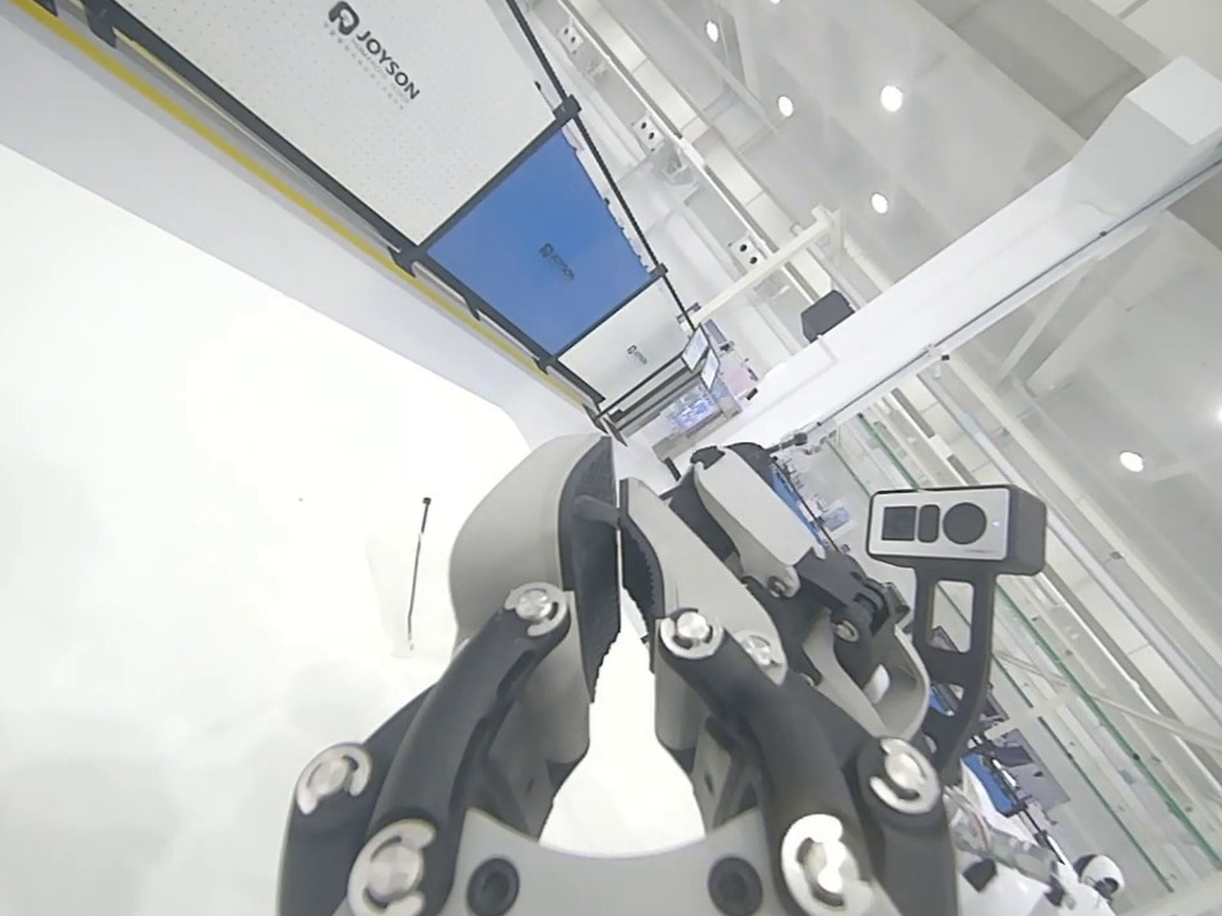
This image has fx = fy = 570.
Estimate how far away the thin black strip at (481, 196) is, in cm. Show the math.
True size ≈ 82.0 cm
Edge pixels: (430, 248), (574, 102)
Size in pixels = √((574 - 430)² + (248 - 102)²) = 205 px
Distance = focal length · true size / size in pixels = 570 · 82.0 / 205 = 228.0 cm
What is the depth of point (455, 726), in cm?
7.6
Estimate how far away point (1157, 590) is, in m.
4.227
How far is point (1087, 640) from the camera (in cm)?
490.1
